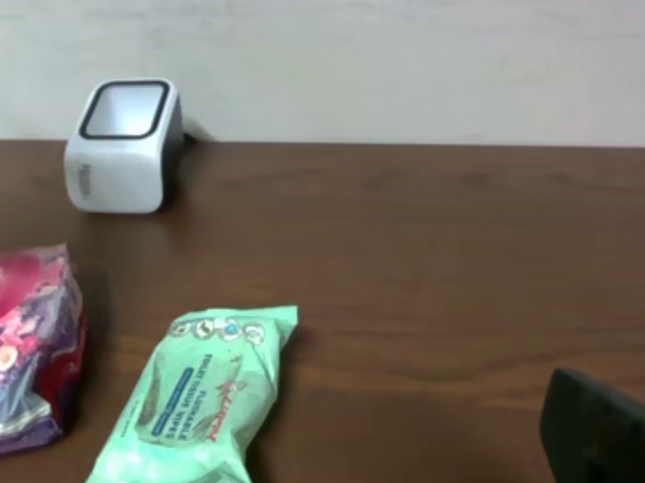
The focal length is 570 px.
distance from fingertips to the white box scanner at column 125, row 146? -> 40.1 centimeters
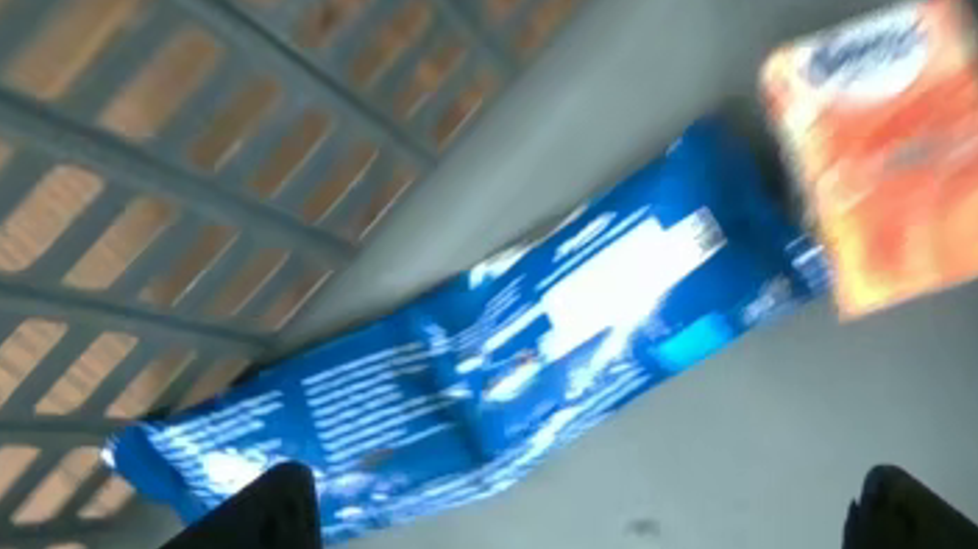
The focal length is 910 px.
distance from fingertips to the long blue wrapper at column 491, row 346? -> 15.7 centimeters
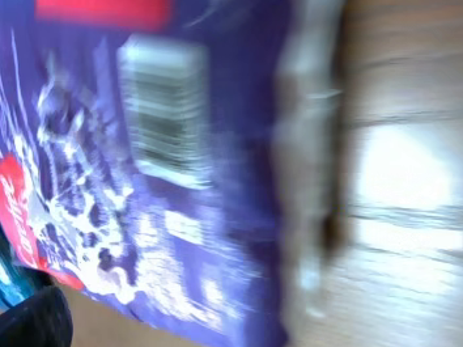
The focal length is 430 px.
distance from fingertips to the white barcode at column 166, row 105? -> 5.1 centimeters
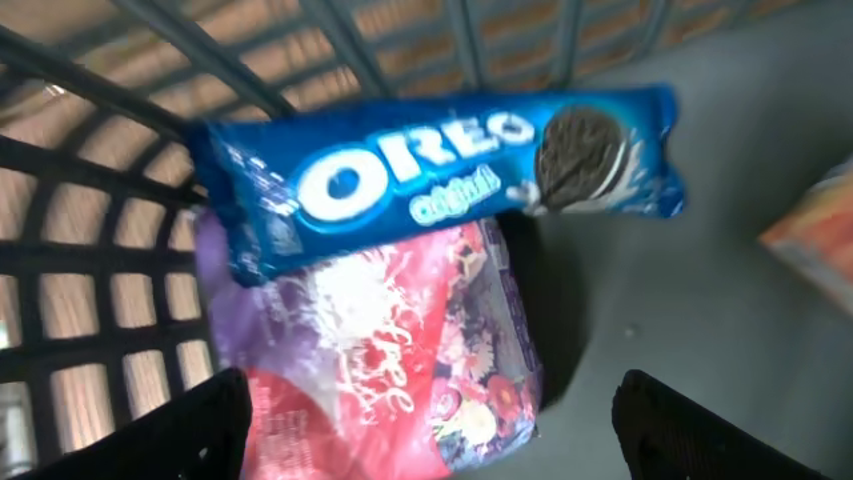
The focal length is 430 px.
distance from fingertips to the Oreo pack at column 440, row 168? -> 7.8 centimeters
